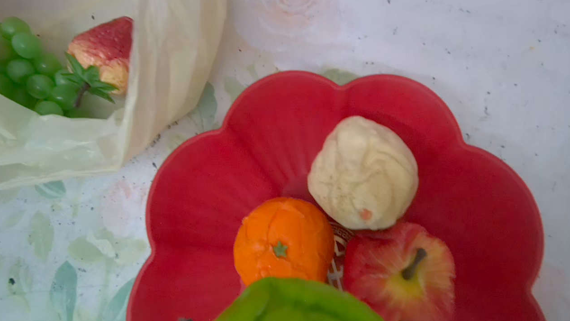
If fog creeps into the image from the bottom edge, which of the pale pear or the red apple is swallowed first? Answer: the red apple
Would tapping the red apple from the right move it closer to the middle of the image? Answer: yes
Between saying the red apple is on the photo's right and saying it is on the photo's left, which is the mistake, the first or the second? Answer: the second
